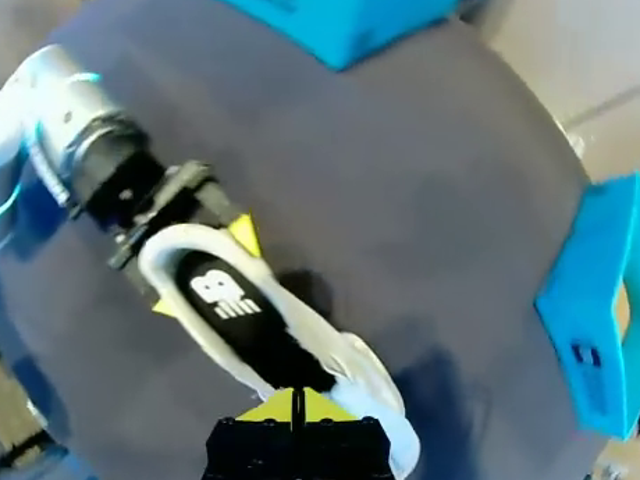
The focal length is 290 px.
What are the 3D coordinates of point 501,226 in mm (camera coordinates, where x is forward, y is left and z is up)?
(340, -244, 27)

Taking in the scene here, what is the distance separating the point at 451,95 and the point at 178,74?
371mm

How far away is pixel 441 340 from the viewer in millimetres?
309

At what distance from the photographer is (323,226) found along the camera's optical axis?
307 millimetres

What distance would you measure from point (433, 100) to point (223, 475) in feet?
1.412

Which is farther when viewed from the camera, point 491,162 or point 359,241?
point 491,162

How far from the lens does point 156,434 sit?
24.8 cm

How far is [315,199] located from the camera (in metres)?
0.310

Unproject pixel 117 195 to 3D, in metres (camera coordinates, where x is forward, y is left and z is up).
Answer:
(0.185, 0.153, 0.040)

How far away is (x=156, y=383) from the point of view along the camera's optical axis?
10.21 inches

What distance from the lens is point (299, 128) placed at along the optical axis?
0.318 meters

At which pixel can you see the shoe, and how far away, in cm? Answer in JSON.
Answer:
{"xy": [253, 323], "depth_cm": 24.6}

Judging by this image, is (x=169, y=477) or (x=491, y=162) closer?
(x=169, y=477)

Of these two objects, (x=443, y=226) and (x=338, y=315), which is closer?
(x=338, y=315)

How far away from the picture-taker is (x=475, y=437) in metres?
0.298

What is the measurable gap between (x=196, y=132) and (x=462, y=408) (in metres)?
0.472

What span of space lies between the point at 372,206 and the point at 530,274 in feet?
0.846

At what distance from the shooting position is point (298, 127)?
318mm
